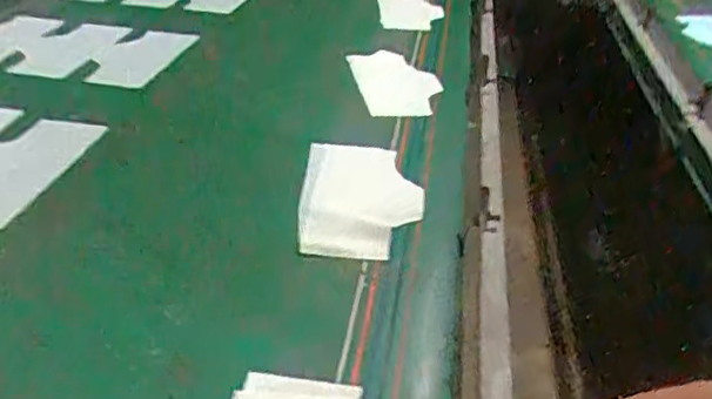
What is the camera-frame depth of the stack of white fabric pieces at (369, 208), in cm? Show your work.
Opposite edges: (299, 201), (425, 201)
Physical size across the view ~ 19.0 cm
Size in the image = 425 - 299 = 126 px
Focal length ~ 710 px
Depth = focal length * physical size / size in the image = 710 * 19.0 / 126 = 107.1 cm
